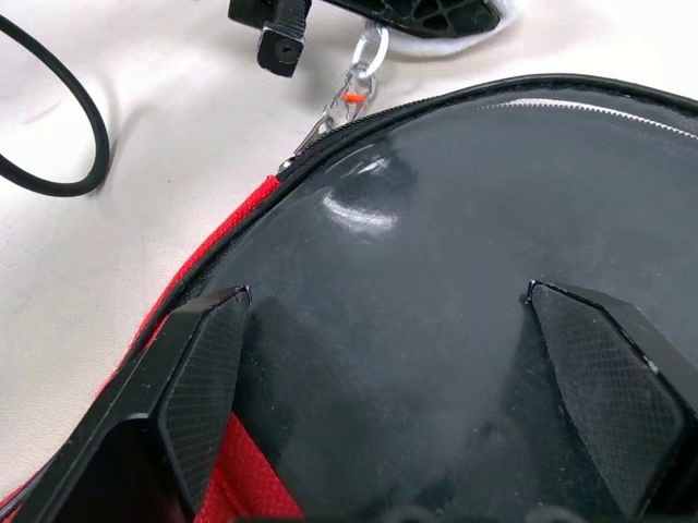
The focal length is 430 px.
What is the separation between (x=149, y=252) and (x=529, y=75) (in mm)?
139

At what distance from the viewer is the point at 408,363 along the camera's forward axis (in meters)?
0.101

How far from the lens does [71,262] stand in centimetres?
13.8

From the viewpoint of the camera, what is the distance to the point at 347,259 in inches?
4.55

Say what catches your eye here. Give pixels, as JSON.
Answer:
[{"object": "short chain", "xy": [365, 56]}]

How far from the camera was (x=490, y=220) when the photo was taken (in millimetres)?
118

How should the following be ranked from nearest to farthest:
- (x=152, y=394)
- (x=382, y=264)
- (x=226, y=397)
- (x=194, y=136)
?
(x=152, y=394), (x=226, y=397), (x=382, y=264), (x=194, y=136)

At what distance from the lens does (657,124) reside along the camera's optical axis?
0.428ft

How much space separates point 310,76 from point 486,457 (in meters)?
0.144

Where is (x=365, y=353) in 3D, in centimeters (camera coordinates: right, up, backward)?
(0.5, -2.2, -10.3)

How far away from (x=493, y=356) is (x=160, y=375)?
0.237 feet

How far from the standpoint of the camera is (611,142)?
125 mm

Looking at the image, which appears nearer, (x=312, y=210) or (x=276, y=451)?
(x=276, y=451)

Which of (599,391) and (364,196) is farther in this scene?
(364,196)

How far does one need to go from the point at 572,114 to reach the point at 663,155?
0.027m

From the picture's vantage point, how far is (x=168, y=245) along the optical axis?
0.139m

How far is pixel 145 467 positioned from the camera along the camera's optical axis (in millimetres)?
61

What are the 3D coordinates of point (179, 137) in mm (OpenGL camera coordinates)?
(-63, 48, -165)
